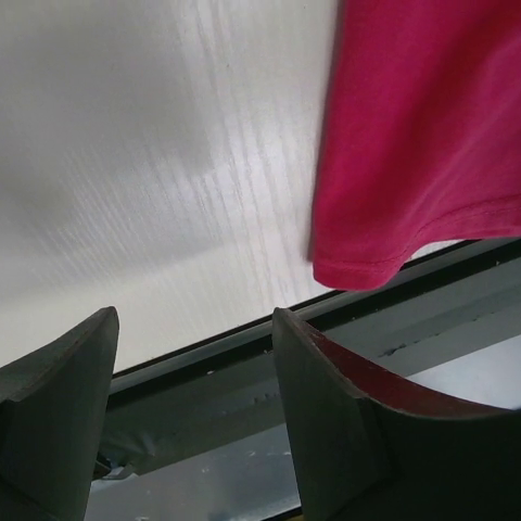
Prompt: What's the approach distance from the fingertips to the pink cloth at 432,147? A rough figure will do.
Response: 0.04 metres

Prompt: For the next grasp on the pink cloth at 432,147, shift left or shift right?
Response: Right

